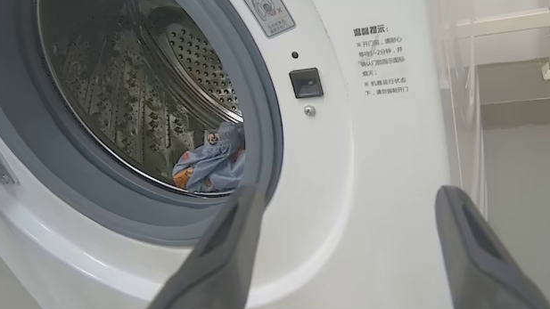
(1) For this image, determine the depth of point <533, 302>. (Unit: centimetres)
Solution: Approximately 6.7 cm.
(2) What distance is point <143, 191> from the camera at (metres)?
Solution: About 0.556 m.
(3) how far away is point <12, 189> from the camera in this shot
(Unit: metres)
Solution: I'd estimate 0.554 m.
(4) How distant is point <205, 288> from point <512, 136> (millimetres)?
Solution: Roughly 1090 mm in a straight line.
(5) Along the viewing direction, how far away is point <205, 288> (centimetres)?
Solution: About 8.0 cm from the camera.
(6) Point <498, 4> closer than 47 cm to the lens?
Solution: Nope.
